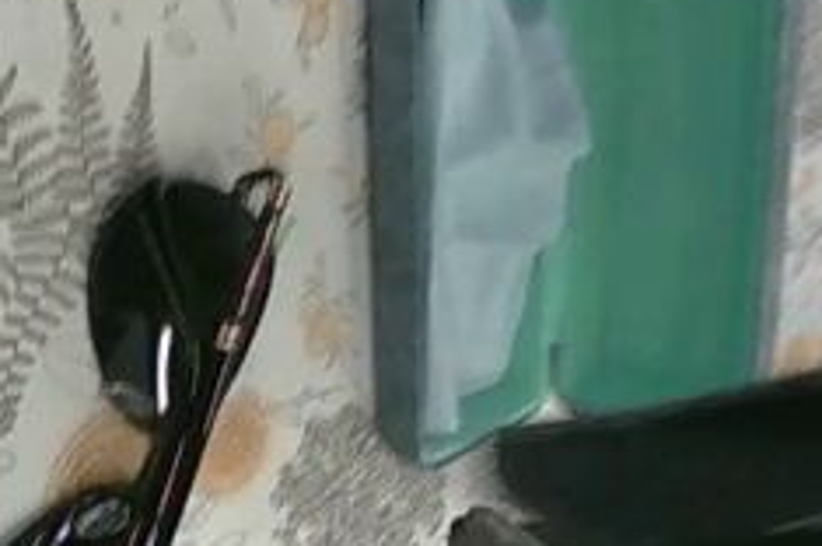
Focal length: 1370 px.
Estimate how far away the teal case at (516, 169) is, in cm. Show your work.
True size ≈ 10.9 cm
Opposite edges: (372, 169), (781, 169)
Size in pixels = 781 − 372 = 409 px
Distance from the camera = focal length × true size ÷ size in pixels = 1370 × 10.9 ÷ 409 = 36.5 cm
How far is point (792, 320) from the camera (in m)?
0.61
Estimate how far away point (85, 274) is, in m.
0.32
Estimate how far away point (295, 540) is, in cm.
39.1
